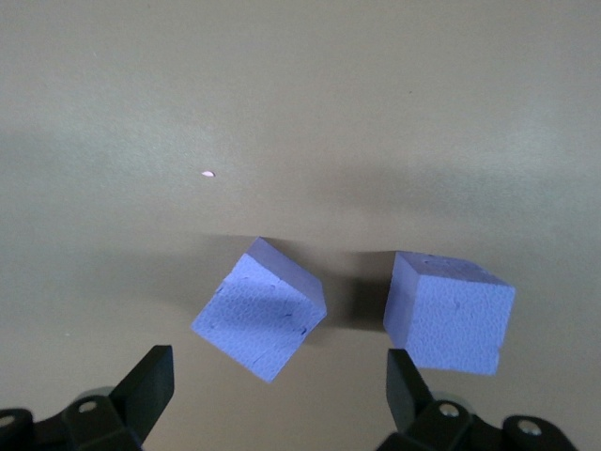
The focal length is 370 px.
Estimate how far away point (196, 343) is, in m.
0.288
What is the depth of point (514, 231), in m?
0.272
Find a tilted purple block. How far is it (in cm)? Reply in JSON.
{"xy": [261, 309], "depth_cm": 21.8}
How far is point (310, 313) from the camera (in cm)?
21.9
